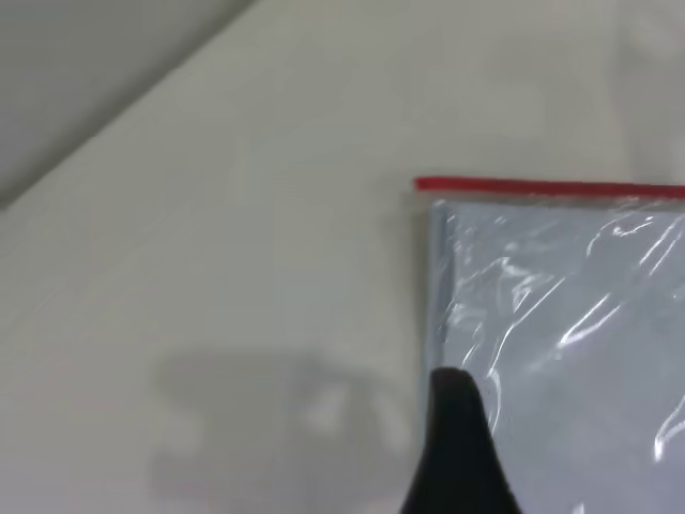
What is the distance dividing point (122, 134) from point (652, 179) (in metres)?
0.366

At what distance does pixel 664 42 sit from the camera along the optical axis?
0.490m

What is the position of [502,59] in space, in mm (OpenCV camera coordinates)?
(110, -148, 474)

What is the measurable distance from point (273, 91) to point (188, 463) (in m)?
0.250

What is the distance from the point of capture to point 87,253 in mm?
419

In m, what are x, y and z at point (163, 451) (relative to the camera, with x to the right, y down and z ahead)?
(-0.114, 0.114, 0.404)

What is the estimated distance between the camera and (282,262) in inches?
16.95

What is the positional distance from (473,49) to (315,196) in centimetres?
15.9

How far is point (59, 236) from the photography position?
42.0 centimetres

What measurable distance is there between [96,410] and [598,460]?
1.040ft

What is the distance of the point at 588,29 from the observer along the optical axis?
1.595 ft

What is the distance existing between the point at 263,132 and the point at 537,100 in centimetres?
19.6

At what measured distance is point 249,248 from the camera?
1.411ft

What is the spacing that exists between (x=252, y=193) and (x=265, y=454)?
6.64 inches

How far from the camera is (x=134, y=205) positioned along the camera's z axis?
1.404 ft

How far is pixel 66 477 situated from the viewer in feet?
1.299

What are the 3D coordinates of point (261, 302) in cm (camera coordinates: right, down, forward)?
(-5.7, 2.4, 42.5)

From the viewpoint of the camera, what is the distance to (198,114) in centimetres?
44.4
